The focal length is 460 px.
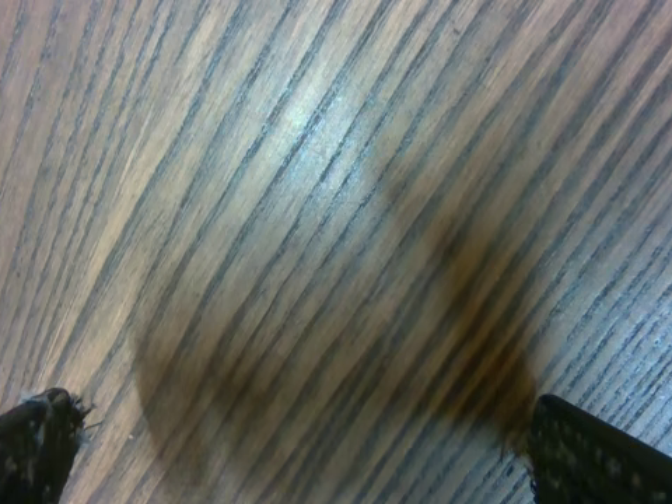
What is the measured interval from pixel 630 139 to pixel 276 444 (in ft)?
0.343

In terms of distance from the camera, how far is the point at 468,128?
0.315 feet

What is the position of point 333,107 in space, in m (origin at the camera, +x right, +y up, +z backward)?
(-0.001, 0.032, -0.099)

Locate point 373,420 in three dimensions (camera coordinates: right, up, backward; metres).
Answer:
(0.009, -0.040, -0.109)

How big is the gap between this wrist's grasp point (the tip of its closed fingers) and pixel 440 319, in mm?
36

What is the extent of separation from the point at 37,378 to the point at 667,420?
0.512 ft

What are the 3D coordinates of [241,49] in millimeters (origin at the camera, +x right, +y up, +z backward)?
(-21, 45, -100)

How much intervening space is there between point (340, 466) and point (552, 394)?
0.171 ft

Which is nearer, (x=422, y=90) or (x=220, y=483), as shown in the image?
(x=422, y=90)

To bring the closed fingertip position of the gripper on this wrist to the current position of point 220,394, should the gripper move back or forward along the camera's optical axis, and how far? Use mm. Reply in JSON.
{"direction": "forward", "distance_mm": 20}

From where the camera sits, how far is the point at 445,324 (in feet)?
0.338

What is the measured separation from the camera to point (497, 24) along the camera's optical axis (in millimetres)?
92

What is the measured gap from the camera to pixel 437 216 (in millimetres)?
100

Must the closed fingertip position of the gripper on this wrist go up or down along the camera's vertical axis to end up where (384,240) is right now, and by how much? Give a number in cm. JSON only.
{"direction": "up", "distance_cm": 3.7}

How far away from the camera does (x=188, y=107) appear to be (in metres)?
0.104

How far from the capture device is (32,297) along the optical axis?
4.69 inches

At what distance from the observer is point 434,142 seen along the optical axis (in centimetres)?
9.8

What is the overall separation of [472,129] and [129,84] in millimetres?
80

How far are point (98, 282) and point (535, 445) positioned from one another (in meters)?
0.110

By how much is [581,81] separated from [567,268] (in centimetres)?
3.7

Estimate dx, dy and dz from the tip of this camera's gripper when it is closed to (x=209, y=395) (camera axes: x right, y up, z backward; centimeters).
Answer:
(-2.7, -0.2, -2.0)

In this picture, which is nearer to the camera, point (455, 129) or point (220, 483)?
point (455, 129)

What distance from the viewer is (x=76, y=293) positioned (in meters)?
0.117

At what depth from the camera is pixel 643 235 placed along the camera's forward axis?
9.5 centimetres
